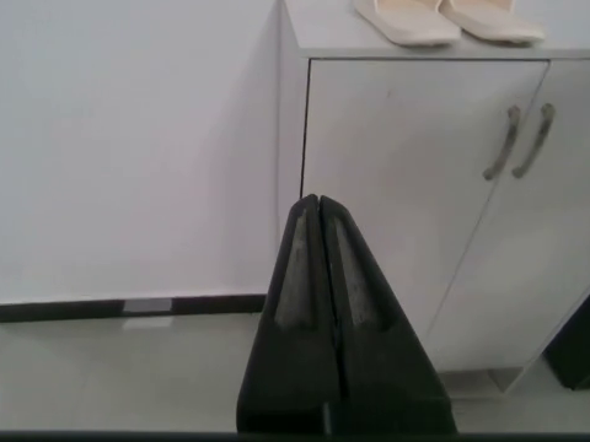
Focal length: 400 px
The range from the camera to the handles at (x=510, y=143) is 31.4 cm.
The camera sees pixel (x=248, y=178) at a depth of 52.7 cm.
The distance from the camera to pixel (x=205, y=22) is 39.1 cm.
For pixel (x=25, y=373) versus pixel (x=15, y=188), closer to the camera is pixel (x=15, y=188).
